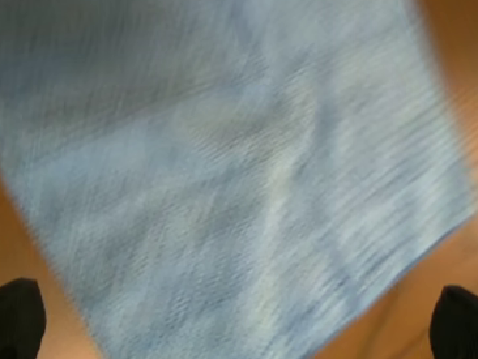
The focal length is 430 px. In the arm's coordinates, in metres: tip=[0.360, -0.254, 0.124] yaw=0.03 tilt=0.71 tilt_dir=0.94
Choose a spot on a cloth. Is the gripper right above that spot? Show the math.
Cloth: at (186, 54)
Where the gripper would land: (108, 240)
Offset right in the picture ≈ 0.038 m
Offset up in the picture ≈ 0.100 m
Picture right, in the arm's axes = (cos(yaw), sin(yaw)) = (cos(0.03), sin(0.03)) = (1.000, 0.030)
Picture up, in the arm's axes = (-sin(yaw), cos(yaw)) = (-0.030, 1.000)
Move = offset right × picture right + offset up × picture up = 0.038 × (1.000, 0.030) + 0.100 × (-0.030, 1.000) = (0.035, 0.101) m
New position = tip + move = (0.360, -0.254) + (0.035, 0.101) = (0.395, -0.153) m
Length of the move = √(0.035² + 0.101²) = 0.107 m
Lined up (within 0.02 m)? 0.107 ≥ 0.02, so no
